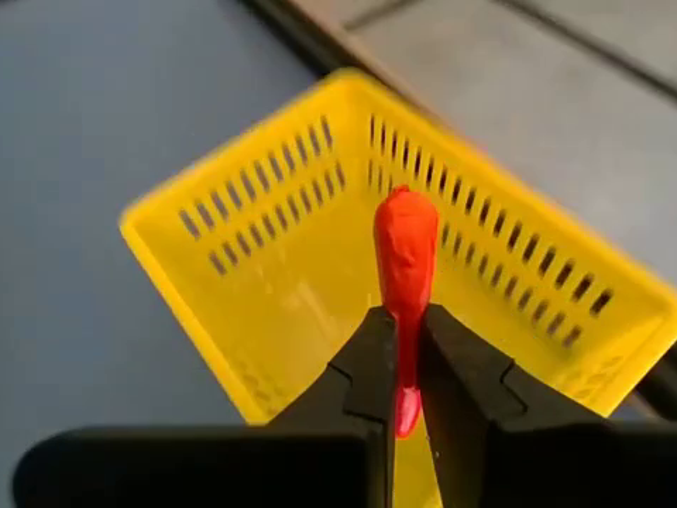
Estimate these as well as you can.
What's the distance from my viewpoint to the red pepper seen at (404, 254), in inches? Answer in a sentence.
The red pepper seen at (404, 254) sits 3.8 inches from the camera.
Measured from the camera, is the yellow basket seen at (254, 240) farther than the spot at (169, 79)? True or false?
false
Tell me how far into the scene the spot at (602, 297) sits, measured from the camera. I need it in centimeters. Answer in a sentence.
The spot at (602, 297) has a depth from the camera of 14.7 centimeters.
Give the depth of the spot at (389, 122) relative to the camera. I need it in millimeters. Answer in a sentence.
Seen from the camera, the spot at (389, 122) lies at a depth of 189 millimeters.
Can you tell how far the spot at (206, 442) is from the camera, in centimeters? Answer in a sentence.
The camera sees the spot at (206, 442) at a depth of 3.5 centimeters.
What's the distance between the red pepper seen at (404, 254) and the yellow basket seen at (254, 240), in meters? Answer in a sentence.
The real-world distance between the red pepper seen at (404, 254) and the yellow basket seen at (254, 240) is approximately 0.123 meters.
